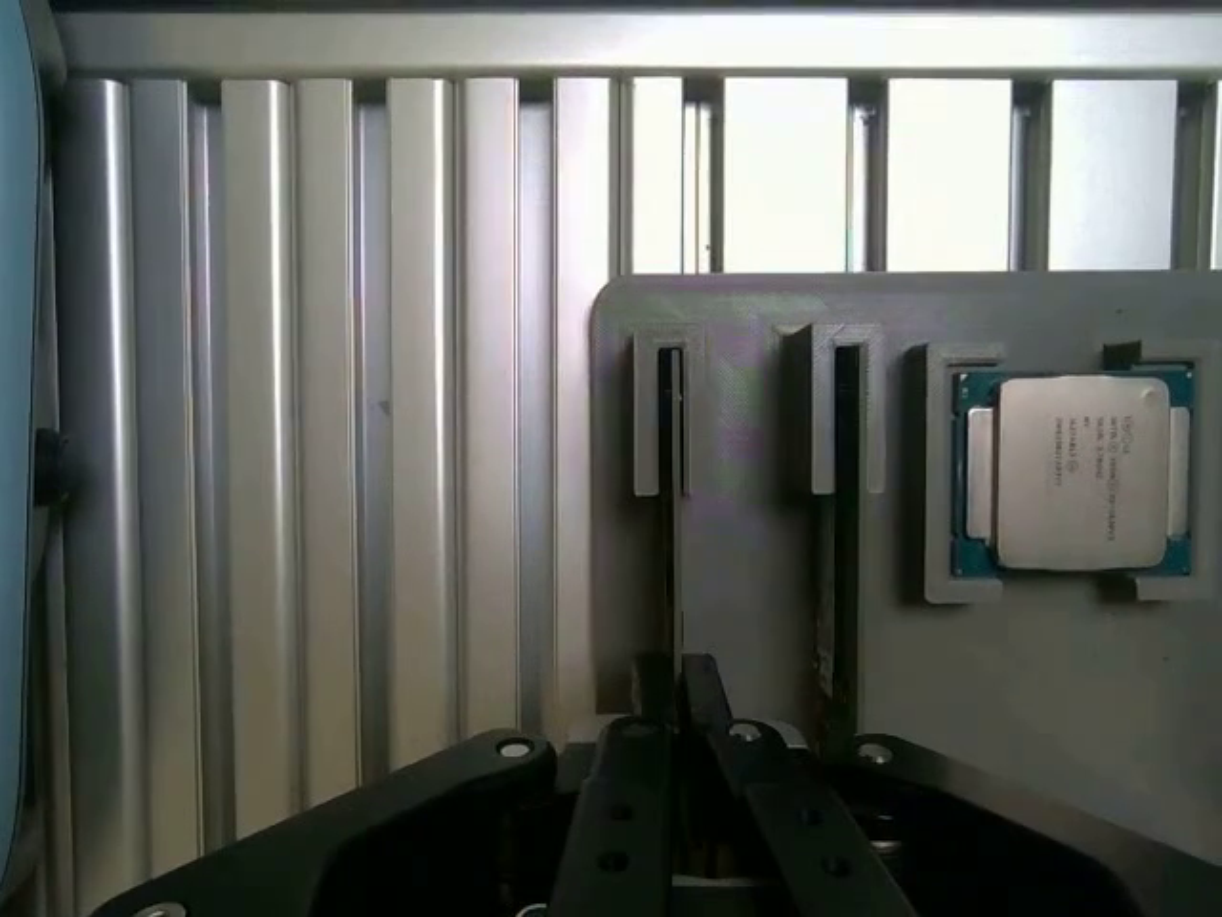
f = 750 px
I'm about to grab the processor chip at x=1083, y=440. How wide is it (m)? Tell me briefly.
About 0.037 m across.
